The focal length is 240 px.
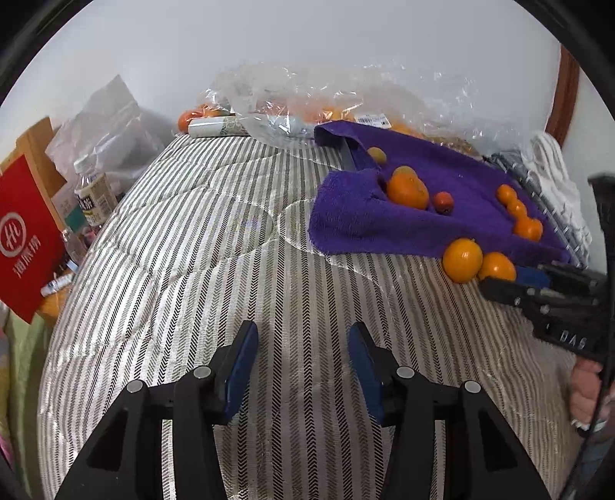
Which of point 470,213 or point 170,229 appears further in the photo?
point 470,213

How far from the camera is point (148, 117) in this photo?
34.6 cm

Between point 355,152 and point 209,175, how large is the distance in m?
0.16

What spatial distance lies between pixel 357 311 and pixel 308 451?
0.281 feet

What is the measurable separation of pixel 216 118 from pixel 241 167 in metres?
0.13

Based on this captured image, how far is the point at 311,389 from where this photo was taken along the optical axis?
10.7cm

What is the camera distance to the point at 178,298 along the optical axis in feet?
0.43

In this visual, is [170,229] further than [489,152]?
No

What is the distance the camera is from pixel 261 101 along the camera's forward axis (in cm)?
27.8

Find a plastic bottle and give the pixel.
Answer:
(94, 194)

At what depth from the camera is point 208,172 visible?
0.753 feet

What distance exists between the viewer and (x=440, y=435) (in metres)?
0.09

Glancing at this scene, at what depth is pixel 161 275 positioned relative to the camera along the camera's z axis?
0.464 ft

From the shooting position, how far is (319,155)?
0.27 metres

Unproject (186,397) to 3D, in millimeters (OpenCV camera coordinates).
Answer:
(-38, 43, 62)

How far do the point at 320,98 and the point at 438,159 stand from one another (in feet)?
0.70

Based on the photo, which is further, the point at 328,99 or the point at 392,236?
the point at 328,99

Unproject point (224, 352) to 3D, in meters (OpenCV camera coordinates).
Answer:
(-0.033, 0.036, 0.090)
